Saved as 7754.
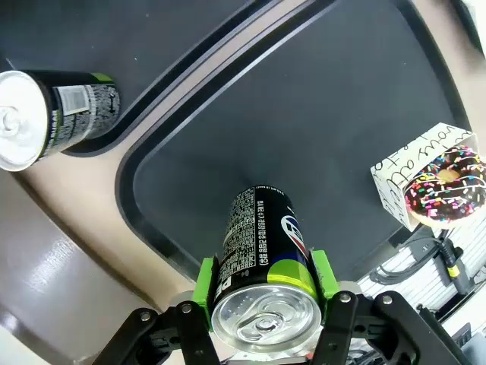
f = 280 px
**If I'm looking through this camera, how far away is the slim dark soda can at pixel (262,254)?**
roughly 12.6 cm

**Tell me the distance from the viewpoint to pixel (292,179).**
roughly 24.8 cm

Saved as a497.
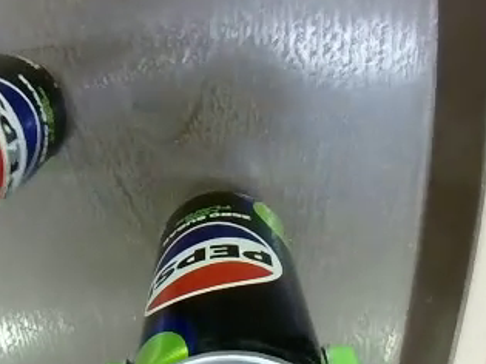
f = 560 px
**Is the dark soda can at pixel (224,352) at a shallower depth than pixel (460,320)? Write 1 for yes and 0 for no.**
1

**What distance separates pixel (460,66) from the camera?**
roughly 21.7 cm

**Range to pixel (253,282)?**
roughly 15.8 cm

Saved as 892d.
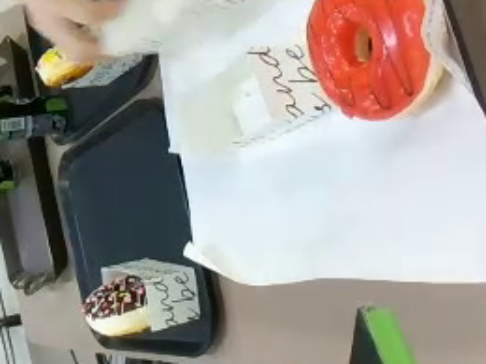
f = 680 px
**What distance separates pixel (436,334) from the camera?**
roughly 42.5 cm

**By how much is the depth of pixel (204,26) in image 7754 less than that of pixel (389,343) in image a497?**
6.9 cm

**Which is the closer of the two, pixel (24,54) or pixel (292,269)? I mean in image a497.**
pixel (292,269)

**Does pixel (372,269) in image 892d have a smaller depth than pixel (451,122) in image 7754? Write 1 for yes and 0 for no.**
0

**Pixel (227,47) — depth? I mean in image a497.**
roughly 21.8 cm

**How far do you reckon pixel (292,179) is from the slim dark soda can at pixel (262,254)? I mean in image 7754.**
roughly 13.3 cm

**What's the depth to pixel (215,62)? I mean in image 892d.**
roughly 52.3 cm

